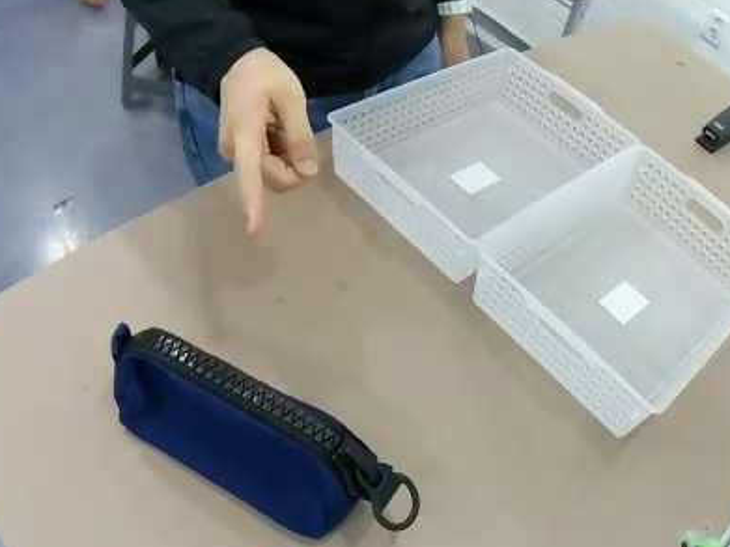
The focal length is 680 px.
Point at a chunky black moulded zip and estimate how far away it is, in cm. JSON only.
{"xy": [370, 480], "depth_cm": 45.1}
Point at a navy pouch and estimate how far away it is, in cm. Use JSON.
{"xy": [251, 458], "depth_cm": 48.1}
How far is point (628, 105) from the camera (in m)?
0.89
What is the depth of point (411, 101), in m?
0.71
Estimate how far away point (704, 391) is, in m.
0.64
